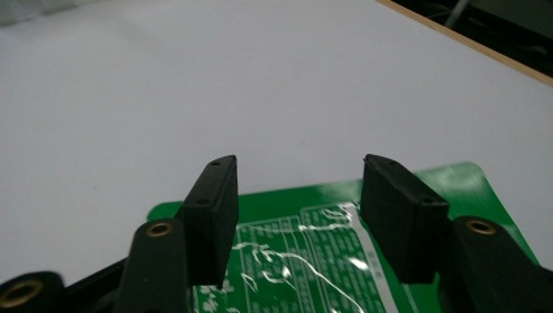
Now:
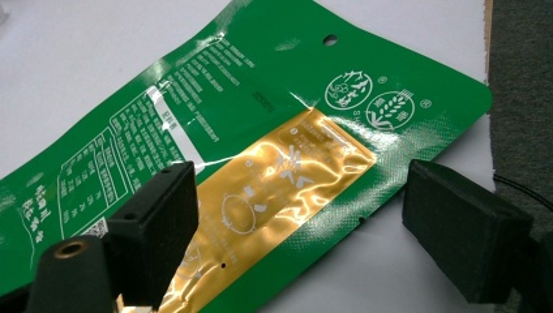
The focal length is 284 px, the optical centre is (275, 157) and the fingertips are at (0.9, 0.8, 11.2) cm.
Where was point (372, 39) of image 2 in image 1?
out of view
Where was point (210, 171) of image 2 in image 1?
out of view
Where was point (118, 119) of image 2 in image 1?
[311, 216]
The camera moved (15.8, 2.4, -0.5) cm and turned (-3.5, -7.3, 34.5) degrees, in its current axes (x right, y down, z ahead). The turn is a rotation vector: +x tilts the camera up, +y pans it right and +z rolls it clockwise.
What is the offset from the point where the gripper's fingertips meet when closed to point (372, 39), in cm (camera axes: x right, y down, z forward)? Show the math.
Match in image 1: out of view, so can't triangulate
Estimated depth ≈ 14.1 cm
Right of the camera = (x - centre x) · depth / focal length = (372 - 275) · 14.1 / 284 = 4.8 cm
Down from the camera = (y - centre y) · depth / focal length = (39 - 157) · 14.1 / 284 = -5.9 cm
From the fingertips = (right, down, depth) - fingertips = (4.8, -5.9, 14.1) - (0.9, 0.8, 11.2) = (3.9, -6.7, 2.9) cm
Between the fingers? no
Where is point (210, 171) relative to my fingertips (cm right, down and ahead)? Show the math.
Match in image 1: out of view, so can't triangulate
Estimated depth ≈ 13.1 cm
Right of the camera = (x - centre x) · depth / focal length = (210 - 275) · 13.1 / 284 = -3.0 cm
Down from the camera = (y - centre y) · depth / focal length = (171 - 157) · 13.1 / 284 = 0.6 cm
From the fingertips = (right, down, depth) - fingertips = (-3.0, 0.6, 13.1) - (0.9, 0.8, 11.2) = (-3.9, -0.2, 1.9) cm
Between the fingers? no
